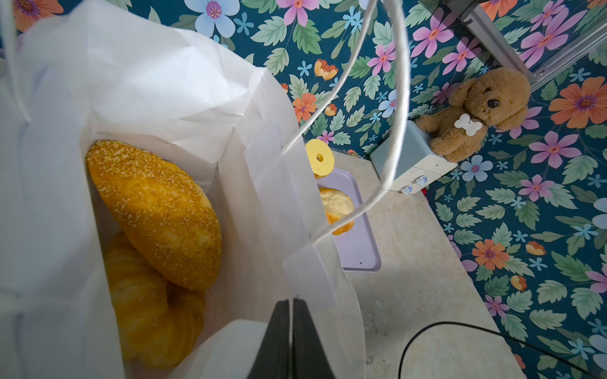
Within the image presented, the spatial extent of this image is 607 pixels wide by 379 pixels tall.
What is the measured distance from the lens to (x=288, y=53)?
44.4cm

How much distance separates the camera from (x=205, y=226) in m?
0.211

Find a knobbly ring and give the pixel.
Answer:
(148,311)

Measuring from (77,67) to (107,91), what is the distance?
24mm

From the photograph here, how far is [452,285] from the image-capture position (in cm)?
60.4

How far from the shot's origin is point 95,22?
0.116m

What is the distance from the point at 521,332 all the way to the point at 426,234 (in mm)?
343

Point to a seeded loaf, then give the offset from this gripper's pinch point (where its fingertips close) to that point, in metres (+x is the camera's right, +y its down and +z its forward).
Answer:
(154,213), offset (-0.120, -0.032, 0.086)

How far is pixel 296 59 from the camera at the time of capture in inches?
17.96

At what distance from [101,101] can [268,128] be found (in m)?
0.118

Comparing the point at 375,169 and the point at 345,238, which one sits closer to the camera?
the point at 345,238

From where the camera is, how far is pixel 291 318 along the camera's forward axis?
85 millimetres

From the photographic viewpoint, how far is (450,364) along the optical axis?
0.452m

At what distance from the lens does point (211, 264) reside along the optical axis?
0.214 meters

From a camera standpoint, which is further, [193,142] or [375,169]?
[375,169]

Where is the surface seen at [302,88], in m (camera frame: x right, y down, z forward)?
(0.019, -0.231, 0.513)

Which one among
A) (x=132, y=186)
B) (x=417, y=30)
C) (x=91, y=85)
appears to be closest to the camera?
(x=91, y=85)

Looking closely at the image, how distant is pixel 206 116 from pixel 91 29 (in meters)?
0.081

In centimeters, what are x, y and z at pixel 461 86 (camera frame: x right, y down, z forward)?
(43.5, -25.2, 54.7)
